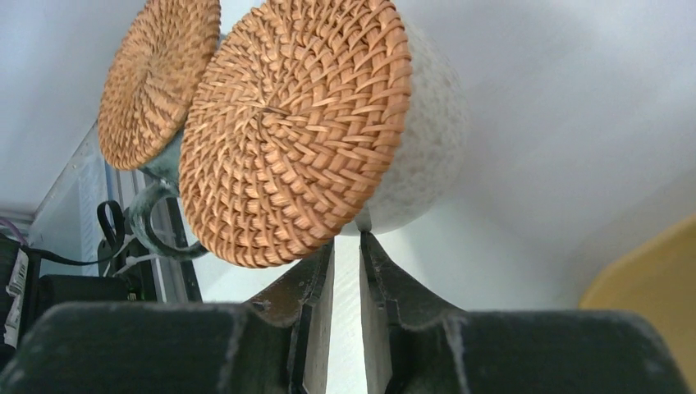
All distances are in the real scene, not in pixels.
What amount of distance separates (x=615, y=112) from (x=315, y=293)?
0.138 metres

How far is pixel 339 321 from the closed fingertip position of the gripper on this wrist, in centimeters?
6.3

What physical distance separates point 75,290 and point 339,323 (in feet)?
0.673

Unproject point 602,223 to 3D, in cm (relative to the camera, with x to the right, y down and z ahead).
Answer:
(9.5, 1.0, 13.3)

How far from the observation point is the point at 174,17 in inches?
6.92

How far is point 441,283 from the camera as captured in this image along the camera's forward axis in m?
0.162

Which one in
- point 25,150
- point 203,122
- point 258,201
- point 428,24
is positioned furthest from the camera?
point 25,150

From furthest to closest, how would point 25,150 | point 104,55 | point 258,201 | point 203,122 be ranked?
point 25,150
point 104,55
point 203,122
point 258,201

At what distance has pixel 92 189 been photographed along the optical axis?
42.2cm

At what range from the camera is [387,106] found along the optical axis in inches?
3.64

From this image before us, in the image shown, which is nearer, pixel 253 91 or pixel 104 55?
pixel 253 91

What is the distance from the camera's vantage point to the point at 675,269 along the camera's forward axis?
0.117m

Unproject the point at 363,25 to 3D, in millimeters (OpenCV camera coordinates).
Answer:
(4, -50, 103)

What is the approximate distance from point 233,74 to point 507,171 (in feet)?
0.402

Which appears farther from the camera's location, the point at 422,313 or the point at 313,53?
the point at 313,53

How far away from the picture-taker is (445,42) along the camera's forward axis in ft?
0.632

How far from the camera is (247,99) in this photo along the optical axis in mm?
127

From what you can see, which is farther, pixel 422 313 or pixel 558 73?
pixel 558 73

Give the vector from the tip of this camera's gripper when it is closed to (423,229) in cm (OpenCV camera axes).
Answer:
(3.7, -0.1, 2.4)

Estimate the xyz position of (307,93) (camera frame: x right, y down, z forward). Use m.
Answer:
(-0.014, -0.032, 0.110)

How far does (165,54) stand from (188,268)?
185mm

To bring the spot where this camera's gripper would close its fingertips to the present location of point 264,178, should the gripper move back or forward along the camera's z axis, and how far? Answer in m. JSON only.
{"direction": "back", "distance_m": 0.038}

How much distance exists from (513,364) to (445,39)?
0.637ft

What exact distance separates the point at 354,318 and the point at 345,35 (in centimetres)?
13.6

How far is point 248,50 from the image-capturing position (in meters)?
0.133

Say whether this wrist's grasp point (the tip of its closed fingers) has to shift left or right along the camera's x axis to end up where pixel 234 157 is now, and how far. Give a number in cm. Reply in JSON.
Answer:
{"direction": "left", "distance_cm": 3.9}

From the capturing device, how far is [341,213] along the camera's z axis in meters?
0.095
